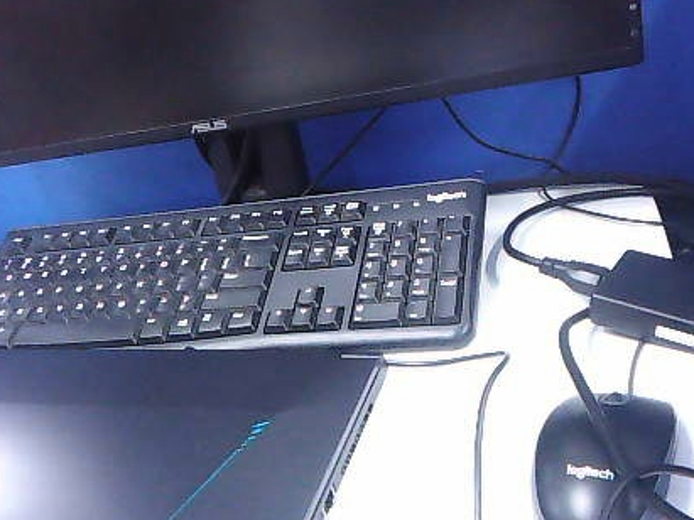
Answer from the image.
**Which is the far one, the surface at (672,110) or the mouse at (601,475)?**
the surface at (672,110)

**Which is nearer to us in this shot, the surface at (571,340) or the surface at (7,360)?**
the surface at (571,340)

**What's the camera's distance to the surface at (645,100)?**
63.5 cm

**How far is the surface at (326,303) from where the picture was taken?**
53.6 cm

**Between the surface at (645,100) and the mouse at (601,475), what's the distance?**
40.4 cm

